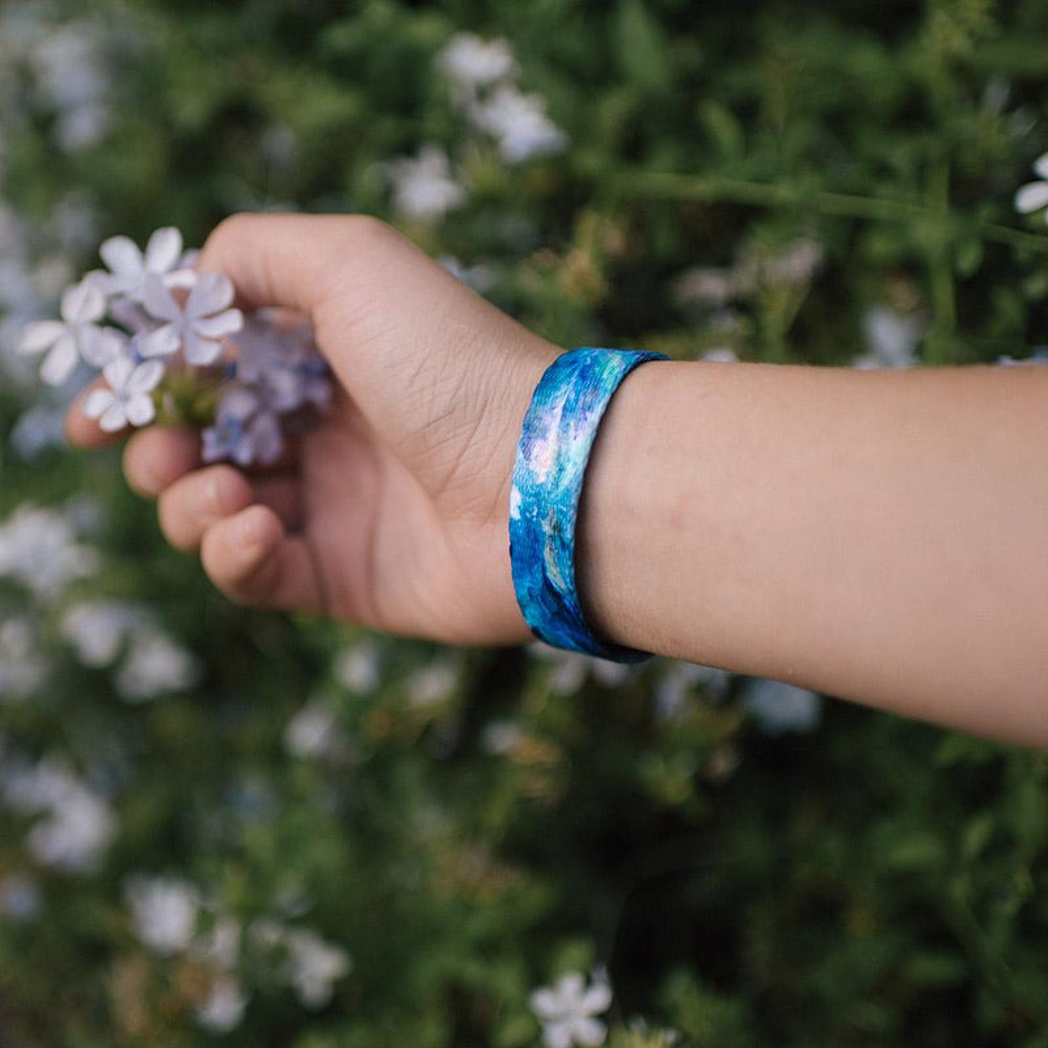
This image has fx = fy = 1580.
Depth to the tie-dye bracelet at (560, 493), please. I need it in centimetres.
Around 29.4 centimeters.
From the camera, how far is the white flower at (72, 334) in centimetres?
Around 32.0 centimeters.
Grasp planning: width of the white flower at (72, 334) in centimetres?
Around 2.0 centimeters.
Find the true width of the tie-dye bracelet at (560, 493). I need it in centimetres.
Around 1.3 centimeters.
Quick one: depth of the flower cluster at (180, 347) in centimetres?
Around 32.6 centimeters.
